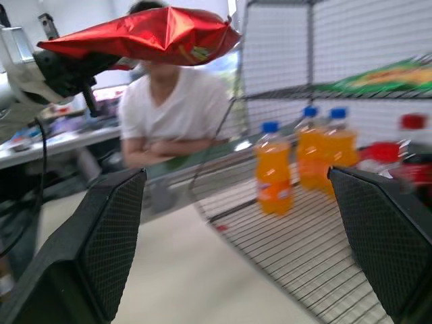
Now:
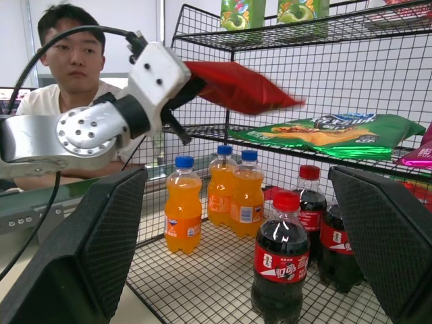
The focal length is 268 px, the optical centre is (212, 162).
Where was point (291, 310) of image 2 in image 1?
hidden
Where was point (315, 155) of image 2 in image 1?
[421, 96]
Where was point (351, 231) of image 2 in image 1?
on the gripper
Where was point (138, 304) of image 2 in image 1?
[240, 257]
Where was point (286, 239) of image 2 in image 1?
hidden
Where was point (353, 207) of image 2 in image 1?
on the gripper
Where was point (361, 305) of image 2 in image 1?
out of view
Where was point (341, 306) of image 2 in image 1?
out of view
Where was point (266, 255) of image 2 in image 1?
hidden
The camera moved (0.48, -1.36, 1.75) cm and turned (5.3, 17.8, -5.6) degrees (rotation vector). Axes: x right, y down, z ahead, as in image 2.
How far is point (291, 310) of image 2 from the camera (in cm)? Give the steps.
In image 1: hidden, so can't triangulate
Depth by eye ≈ 32.3 cm
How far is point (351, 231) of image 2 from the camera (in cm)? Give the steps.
In image 1: it moves with the camera, so can't triangulate
Depth by eye ≈ 8.8 cm
